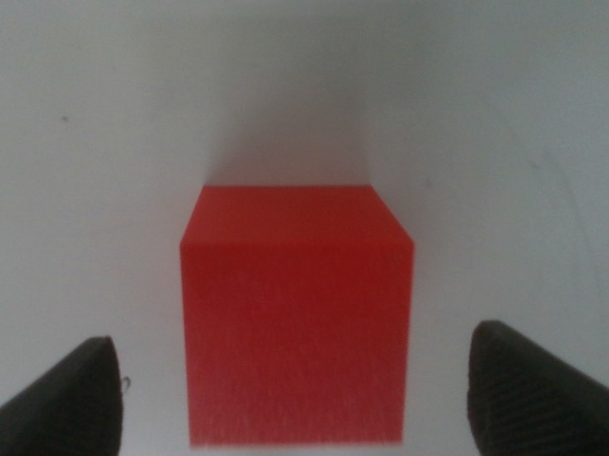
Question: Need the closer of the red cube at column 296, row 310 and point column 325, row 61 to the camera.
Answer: the red cube at column 296, row 310

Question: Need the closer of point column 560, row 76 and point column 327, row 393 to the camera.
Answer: point column 327, row 393

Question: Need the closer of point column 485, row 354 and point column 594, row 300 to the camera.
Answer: point column 485, row 354

